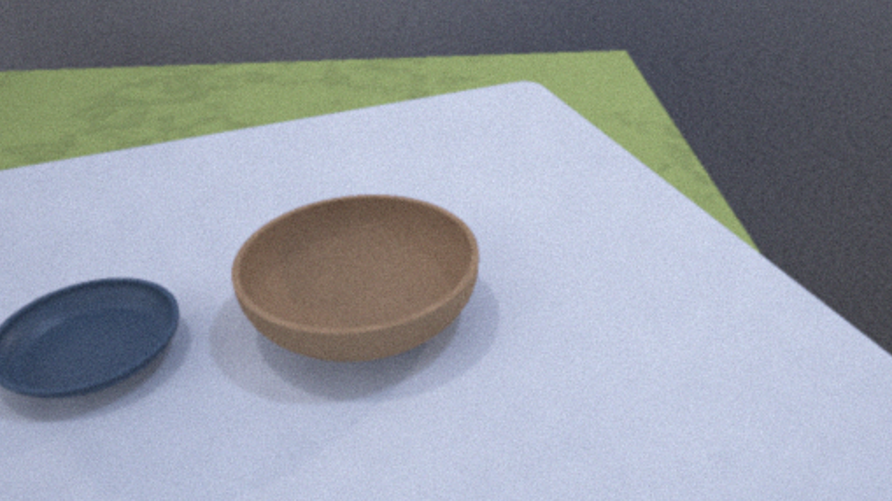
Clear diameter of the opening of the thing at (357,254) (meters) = 0.09
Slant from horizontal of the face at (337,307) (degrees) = 0
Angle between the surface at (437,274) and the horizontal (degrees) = 36
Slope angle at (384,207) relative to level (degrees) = 83
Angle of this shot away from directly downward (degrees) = 56
